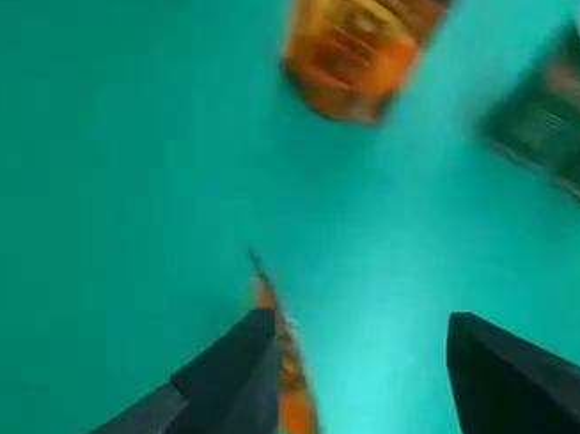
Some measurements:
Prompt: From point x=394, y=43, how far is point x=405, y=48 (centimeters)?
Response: 0.6

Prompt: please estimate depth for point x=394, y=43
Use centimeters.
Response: 28.7

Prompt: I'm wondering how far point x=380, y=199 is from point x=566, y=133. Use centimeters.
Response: 11.1

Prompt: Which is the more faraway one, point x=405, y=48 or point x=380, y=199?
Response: point x=380, y=199

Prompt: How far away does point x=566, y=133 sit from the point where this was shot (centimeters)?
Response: 31.9

